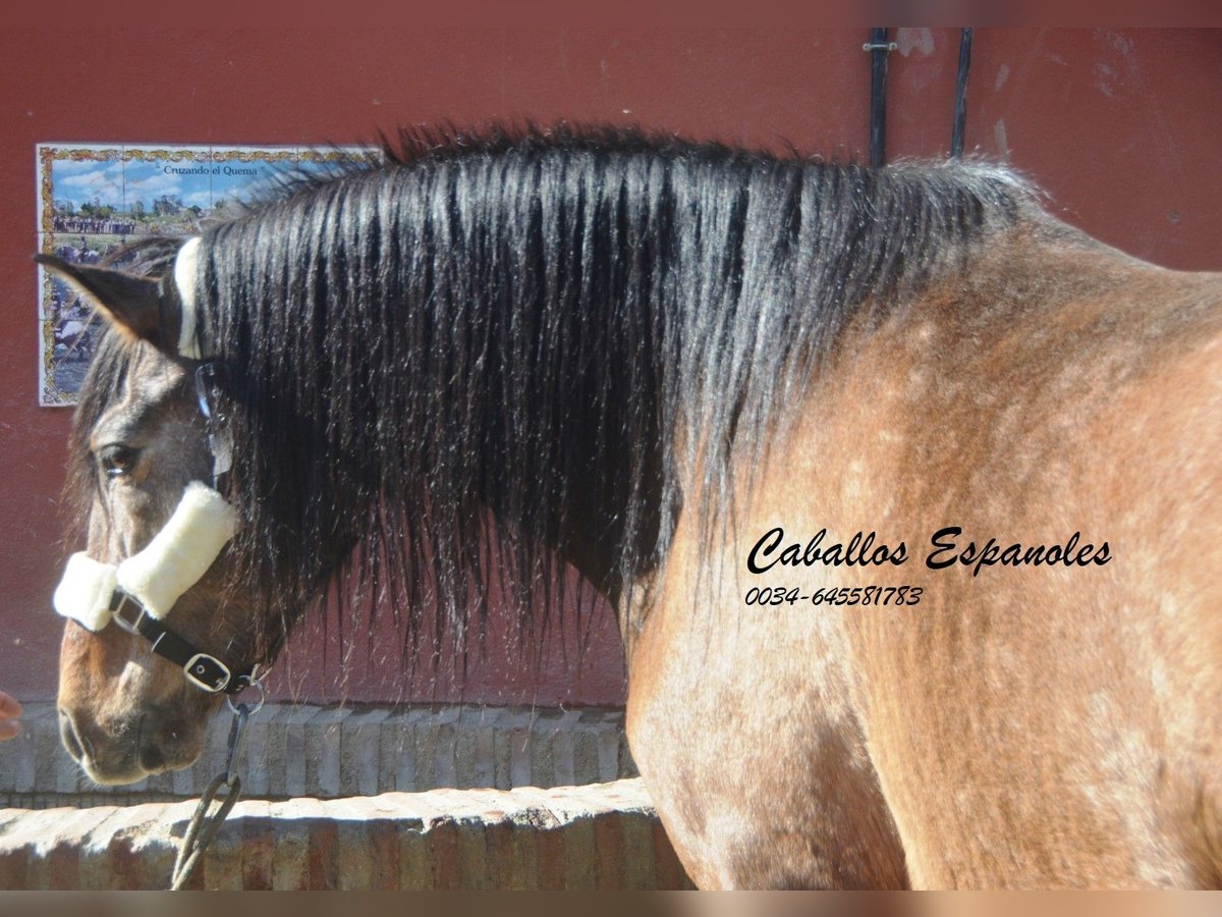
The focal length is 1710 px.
Query: Estimate depth: the lead rope at (228, 800). Use cm.
Result: 192
Query: Planning a pinch grasp: is the halter at (167, 567) narrower than the 40cm finger gap? Yes or no?
Result: yes
Query: What distance is the halter at (167, 567) from the camera at? Use cm.
Result: 175
Query: From the camera, how far is the black leather halter at (154, 626)? Use cm.
Result: 177
